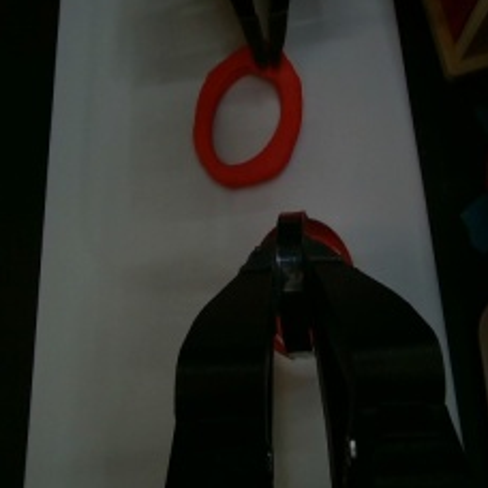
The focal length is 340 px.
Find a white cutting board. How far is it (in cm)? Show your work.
Position in the image: (138, 240)
Opposite edges: (46, 214), (424, 214)
Apparent span = 424 - 46 = 378 px
Real span ≈ 25.7 cm
Distance = focal length · real span / apparent span = 340 · 25.7 / 378 = 23.1 cm
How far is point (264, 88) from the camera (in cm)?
23.8
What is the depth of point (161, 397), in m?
0.202
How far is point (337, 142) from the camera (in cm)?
22.4
